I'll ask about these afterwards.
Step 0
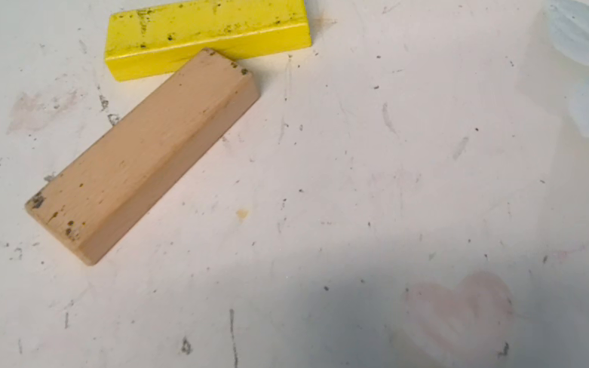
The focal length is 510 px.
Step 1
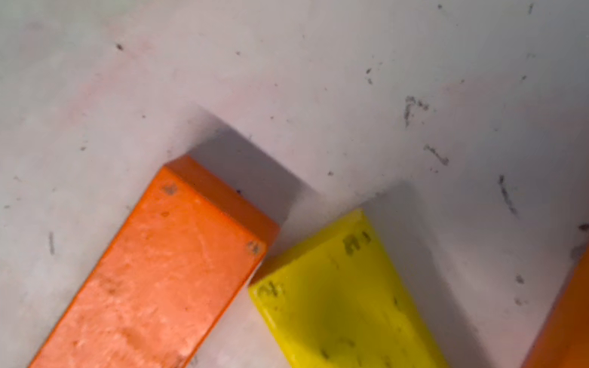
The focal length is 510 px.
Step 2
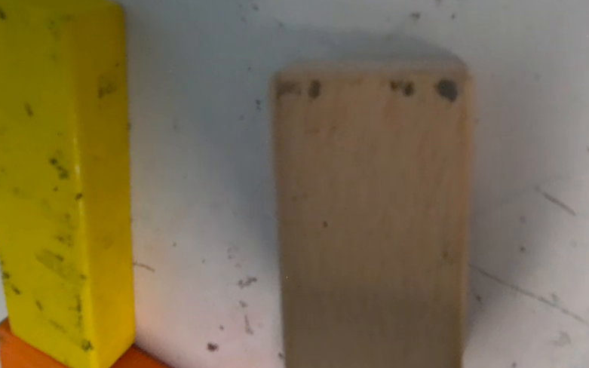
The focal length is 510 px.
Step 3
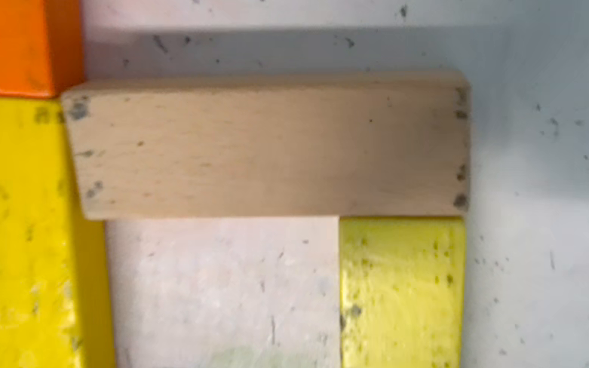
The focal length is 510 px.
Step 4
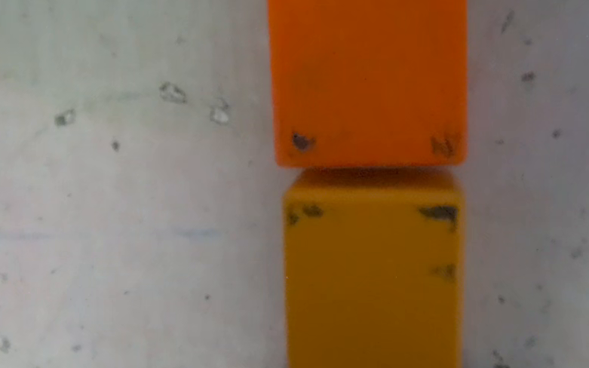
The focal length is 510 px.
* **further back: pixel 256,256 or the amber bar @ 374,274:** pixel 256,256
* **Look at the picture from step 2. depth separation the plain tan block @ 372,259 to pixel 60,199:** 1.6 in
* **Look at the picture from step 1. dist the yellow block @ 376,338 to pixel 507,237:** 1.6 in
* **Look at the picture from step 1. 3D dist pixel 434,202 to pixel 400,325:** 1.1 in
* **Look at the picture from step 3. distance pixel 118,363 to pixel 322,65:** 3.9 in
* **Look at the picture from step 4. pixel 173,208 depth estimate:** 4.0 in
